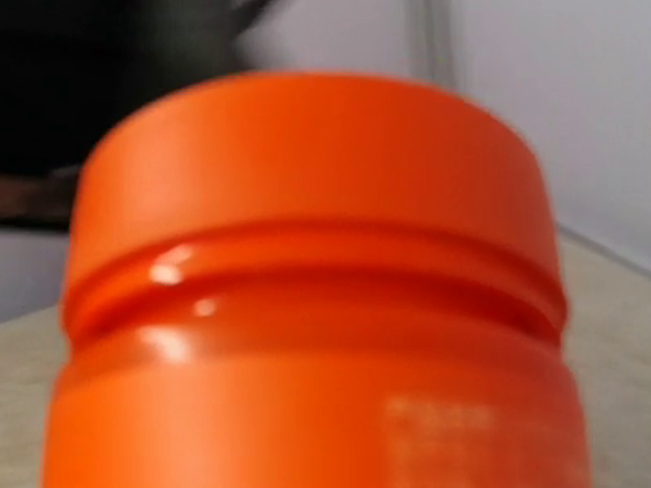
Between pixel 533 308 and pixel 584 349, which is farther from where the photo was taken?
pixel 584 349

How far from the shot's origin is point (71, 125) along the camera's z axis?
17.9 centimetres

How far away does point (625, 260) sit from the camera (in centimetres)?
77.0

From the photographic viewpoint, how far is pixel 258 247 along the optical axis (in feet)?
0.202

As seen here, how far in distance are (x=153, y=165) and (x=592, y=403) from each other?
54.4 centimetres

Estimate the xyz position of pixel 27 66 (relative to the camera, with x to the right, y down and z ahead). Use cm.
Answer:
(-6.3, -3.8, 16.9)

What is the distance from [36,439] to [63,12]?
0.488 metres

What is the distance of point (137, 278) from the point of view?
0.065 meters

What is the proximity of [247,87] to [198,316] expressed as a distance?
0.066 feet

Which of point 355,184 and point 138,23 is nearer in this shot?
point 355,184

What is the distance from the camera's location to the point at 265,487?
0.052 meters

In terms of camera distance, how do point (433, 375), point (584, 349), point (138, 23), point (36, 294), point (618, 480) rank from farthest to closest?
point (36, 294), point (584, 349), point (618, 480), point (138, 23), point (433, 375)

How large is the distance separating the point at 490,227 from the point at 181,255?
25 mm

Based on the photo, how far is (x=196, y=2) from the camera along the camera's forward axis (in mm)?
164

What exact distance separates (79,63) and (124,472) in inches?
5.22

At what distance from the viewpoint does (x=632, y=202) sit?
0.757 meters

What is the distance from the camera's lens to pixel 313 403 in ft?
0.180

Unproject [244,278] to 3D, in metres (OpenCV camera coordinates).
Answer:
(-0.006, 0.003, 0.062)

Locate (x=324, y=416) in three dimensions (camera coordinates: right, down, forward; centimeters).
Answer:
(0.0, 1.1, 5.4)

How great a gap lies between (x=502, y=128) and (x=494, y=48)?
834 mm

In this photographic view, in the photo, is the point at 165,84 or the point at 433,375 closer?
the point at 433,375

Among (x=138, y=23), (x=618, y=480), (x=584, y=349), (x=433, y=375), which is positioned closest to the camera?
(x=433, y=375)

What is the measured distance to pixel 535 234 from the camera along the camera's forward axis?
0.072m
